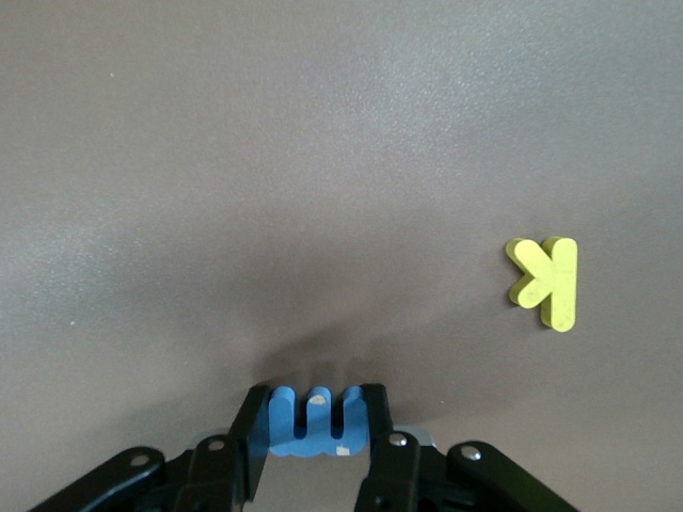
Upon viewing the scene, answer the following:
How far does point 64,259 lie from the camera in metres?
0.148

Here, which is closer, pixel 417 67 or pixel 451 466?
pixel 451 466

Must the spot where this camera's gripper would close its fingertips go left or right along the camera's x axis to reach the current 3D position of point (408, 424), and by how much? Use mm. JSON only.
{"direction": "right", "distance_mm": 36}

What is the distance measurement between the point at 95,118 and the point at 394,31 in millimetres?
106

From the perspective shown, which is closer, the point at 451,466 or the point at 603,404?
the point at 451,466

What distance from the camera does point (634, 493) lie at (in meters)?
0.165

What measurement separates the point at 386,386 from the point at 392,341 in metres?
0.018

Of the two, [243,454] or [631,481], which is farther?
[631,481]

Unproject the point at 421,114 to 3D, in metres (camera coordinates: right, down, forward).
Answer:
(0.027, -0.049, 0.141)

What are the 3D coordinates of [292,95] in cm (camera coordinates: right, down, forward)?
(-1.7, -5.5, 14.0)

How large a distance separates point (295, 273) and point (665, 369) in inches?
5.76

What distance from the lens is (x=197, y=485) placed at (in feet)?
0.302

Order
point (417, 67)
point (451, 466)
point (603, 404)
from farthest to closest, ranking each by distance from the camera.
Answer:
point (603, 404) → point (417, 67) → point (451, 466)

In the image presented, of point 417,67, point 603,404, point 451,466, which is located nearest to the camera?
point 451,466

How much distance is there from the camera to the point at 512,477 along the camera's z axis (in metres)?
0.098

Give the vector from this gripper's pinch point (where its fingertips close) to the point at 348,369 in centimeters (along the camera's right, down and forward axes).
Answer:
(1.3, -1.8, -0.8)

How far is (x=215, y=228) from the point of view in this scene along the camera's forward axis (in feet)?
0.481

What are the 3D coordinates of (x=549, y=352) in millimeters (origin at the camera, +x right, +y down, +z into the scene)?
(78, 36, 156)

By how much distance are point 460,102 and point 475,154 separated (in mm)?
18

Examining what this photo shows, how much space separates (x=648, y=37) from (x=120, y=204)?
0.624ft

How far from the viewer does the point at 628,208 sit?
0.147m

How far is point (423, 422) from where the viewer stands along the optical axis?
15.9cm

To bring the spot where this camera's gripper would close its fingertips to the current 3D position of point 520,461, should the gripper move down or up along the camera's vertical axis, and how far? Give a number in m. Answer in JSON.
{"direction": "down", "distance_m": 0.021}

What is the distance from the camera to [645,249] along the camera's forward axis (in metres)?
0.150

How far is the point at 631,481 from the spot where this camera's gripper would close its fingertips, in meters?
0.130

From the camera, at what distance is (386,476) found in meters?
0.095

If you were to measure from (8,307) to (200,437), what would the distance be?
85 millimetres
